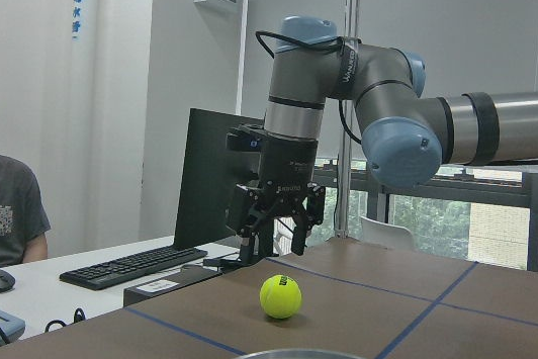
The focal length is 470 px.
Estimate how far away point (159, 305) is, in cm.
77.7
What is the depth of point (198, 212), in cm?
108.0
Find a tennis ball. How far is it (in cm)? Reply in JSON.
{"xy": [280, 296], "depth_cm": 74.0}
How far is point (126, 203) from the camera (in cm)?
240.4
